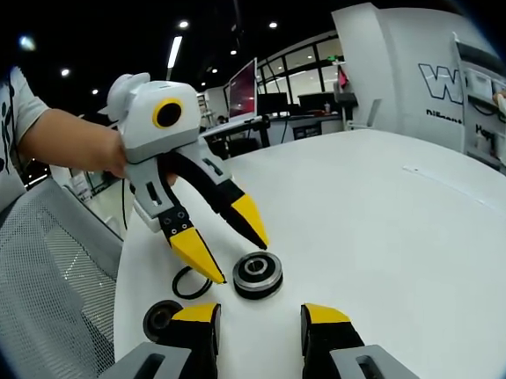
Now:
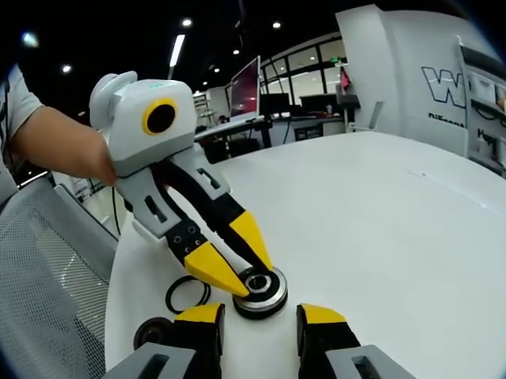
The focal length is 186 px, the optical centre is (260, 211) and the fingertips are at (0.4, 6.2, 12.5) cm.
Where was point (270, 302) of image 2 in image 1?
[266, 283]
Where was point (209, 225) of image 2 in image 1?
[212, 207]
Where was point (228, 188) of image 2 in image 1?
[230, 175]
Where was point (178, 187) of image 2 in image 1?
[183, 175]
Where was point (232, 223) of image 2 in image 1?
[234, 204]
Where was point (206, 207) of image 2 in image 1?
[210, 191]
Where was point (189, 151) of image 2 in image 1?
[194, 144]
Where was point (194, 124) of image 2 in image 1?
[198, 121]
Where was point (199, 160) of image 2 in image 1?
[203, 151]
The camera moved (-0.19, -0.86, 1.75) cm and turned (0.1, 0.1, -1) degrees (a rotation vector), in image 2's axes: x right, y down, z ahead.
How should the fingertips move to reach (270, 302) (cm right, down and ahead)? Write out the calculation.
Same point in image 1: (266, 283)
Lens distortion: too large to triangulate
Estimated depth: about 11.7 cm
Right of the camera: about 0.7 cm
Down from the camera: about 6.2 cm
From the fingertips = (right, down, depth) - fingertips = (0.7, 6.2, 11.7) - (0.4, 6.2, 12.5) = (0.3, 0.0, -0.8) cm
Between the fingers? yes
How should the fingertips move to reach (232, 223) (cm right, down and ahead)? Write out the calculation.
Same point in image 1: (234, 204)
Lens distortion: too large to triangulate
Estimated depth: about 13.5 cm
Right of the camera = (x - centre x) * depth / focal length = (232 - 260) * 13.5 / 186 = -2.0 cm
Down from the camera = (y - centre y) * depth / focal length = (223 - 211) * 13.5 / 186 = 0.9 cm
From the fingertips = (right, down, depth) - fingertips = (-2.0, 0.9, 13.5) - (0.4, 6.2, 12.5) = (-2.4, -5.3, 1.0) cm
Between the fingers? no
